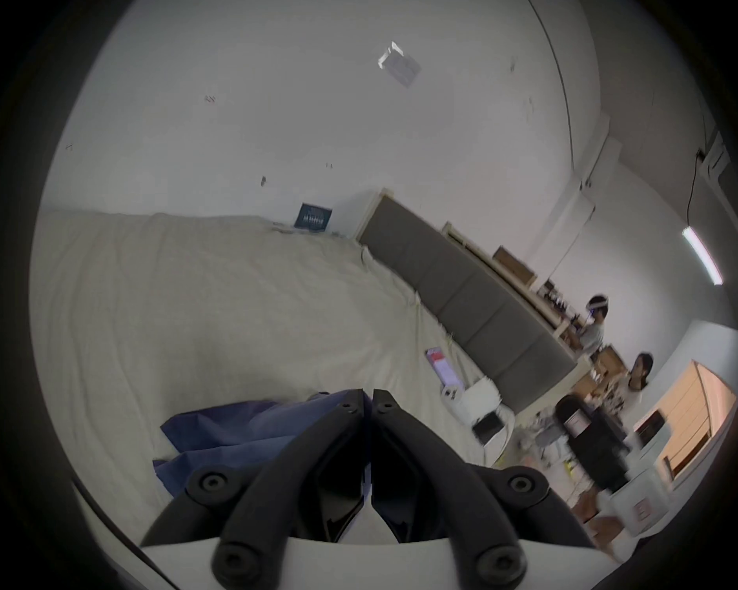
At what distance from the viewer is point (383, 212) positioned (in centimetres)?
106.6

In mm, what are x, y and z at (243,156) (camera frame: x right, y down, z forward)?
(-497, -552, 680)

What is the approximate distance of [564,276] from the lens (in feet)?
12.655

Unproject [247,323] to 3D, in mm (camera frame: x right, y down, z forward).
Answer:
(-274, 64, 452)

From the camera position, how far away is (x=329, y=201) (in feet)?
3.454

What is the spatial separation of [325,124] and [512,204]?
225.0cm

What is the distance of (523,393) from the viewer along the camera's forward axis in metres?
0.566

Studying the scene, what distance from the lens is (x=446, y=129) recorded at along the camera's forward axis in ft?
3.427

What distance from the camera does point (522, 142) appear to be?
140.9 centimetres

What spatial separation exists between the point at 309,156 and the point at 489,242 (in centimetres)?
233.8

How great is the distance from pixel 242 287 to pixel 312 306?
0.201 m

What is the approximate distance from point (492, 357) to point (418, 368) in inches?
10.86

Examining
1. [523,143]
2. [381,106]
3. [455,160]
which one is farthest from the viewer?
[523,143]

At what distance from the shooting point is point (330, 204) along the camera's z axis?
3.503ft

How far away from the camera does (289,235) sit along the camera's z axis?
2.934 ft

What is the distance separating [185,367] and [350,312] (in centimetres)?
46.3

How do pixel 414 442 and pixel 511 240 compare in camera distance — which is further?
pixel 511 240

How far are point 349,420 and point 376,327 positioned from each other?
583 millimetres

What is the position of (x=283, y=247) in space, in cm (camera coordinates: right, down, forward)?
(-32.1, -17.9, 78.7)

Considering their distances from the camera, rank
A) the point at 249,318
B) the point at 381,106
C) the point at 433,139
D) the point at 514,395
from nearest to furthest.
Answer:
the point at 249,318, the point at 514,395, the point at 381,106, the point at 433,139

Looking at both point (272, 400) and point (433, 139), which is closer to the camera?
point (272, 400)

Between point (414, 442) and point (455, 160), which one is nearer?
point (414, 442)

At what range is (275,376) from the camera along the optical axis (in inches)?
15.54
